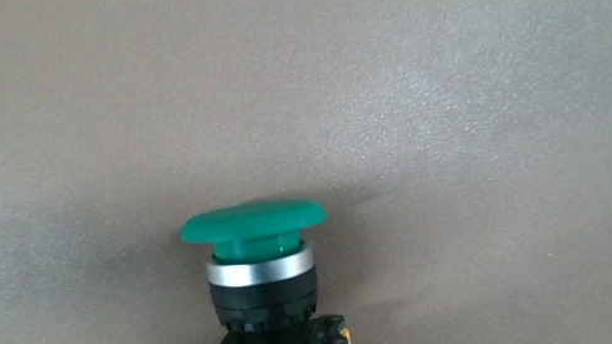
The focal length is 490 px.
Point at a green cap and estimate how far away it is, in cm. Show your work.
Pixel: (256, 232)
Edge pixels: (188, 242), (316, 224)
Size in pixels = sqrt((316 - 188)^2 + (242 - 224)^2) = 129 px
Actual size: about 3.5 cm
Depth = focal length * actual size / size in pixels = 490 * 3.5 / 129 = 13.3 cm
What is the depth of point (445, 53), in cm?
14.3
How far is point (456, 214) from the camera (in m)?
0.149
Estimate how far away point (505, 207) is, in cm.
14.9
